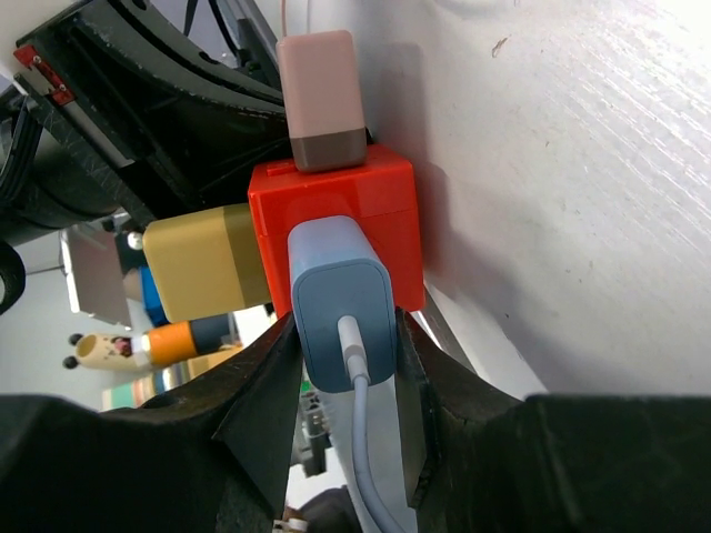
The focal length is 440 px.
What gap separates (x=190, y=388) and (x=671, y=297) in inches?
3.76

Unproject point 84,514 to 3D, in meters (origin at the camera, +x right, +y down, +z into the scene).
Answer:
(-0.025, 0.023, 0.039)

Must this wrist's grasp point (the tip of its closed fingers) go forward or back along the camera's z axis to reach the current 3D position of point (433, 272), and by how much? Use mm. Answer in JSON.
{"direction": "forward", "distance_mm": 38}

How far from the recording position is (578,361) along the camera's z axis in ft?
0.380

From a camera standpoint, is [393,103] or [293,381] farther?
[393,103]

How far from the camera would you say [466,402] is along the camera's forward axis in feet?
0.241

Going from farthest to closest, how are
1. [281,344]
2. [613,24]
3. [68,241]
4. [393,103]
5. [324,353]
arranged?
[68,241], [393,103], [324,353], [281,344], [613,24]

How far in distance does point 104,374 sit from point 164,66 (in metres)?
2.937

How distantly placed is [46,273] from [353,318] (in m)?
3.593

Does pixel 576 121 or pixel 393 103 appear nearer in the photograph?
pixel 576 121

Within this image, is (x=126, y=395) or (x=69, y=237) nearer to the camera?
(x=69, y=237)

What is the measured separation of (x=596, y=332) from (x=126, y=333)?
3041 mm

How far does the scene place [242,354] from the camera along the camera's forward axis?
10.1 cm

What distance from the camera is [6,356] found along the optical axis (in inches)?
104.29

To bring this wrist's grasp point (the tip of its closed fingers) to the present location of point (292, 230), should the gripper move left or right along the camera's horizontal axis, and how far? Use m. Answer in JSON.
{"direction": "left", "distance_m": 0.020}

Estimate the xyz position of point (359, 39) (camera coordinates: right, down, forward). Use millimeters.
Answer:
(-2, -101, 195)

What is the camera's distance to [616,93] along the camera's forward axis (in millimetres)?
85

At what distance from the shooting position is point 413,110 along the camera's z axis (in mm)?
165

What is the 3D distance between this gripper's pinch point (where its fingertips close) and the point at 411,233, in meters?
0.042

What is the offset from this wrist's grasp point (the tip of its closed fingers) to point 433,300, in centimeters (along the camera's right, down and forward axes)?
(3.6, -0.2, 4.6)

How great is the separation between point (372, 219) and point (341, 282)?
44mm

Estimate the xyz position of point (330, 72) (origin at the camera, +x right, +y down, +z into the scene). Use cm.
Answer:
(-1.2, -6.6, 15.0)

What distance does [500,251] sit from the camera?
0.448 feet

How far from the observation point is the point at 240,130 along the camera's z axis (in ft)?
0.621

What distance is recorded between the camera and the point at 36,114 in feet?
0.515

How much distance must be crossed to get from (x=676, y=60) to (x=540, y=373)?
9.1 centimetres

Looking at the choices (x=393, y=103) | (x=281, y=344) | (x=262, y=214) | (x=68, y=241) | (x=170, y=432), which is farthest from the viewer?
(x=68, y=241)
